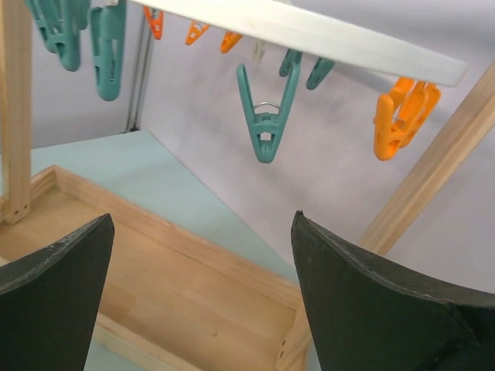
Seen from the camera, the teal clip at pixel (107, 18) lies at a depth of 20.1 cm.
The lateral correction needed for the teal clip at pixel (107, 18) is to the left.
